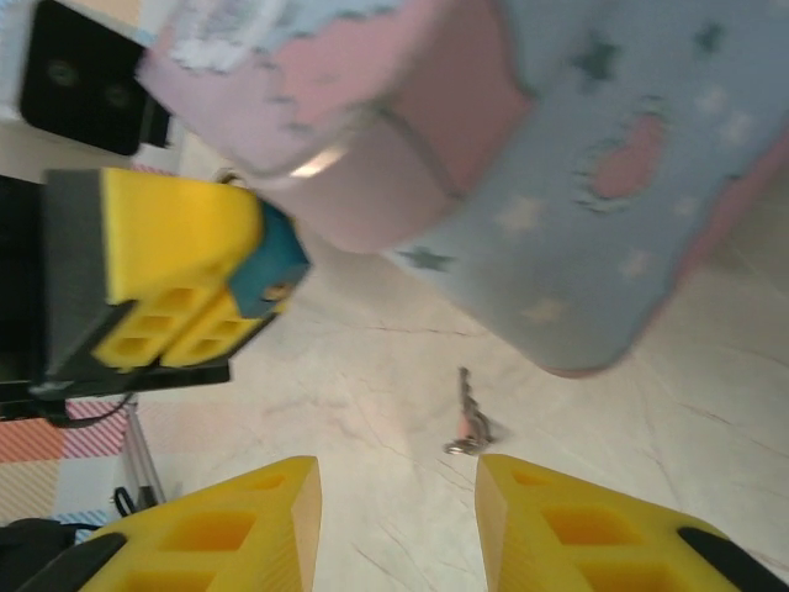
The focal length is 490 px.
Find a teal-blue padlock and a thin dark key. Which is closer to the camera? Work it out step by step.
Teal-blue padlock: at (268, 273), depth ≈ 12.4 cm
Thin dark key: at (467, 421), depth ≈ 17.2 cm
Depths: 12.4 < 17.2
Closer: teal-blue padlock
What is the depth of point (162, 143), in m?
0.193
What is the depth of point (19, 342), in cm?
14.2
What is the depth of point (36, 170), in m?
0.161
